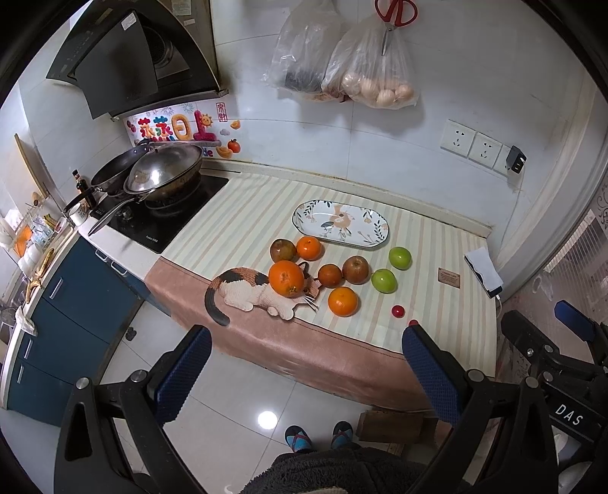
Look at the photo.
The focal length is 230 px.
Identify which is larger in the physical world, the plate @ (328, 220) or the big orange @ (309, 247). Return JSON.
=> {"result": "plate"}
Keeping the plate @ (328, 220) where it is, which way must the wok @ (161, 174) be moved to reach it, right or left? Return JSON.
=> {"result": "right"}
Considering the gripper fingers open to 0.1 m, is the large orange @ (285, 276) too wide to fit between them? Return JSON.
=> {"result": false}
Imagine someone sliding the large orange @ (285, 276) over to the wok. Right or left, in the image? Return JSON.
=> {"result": "left"}
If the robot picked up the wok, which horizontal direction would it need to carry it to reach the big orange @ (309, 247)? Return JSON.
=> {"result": "right"}
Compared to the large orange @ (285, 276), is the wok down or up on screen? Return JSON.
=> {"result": "up"}
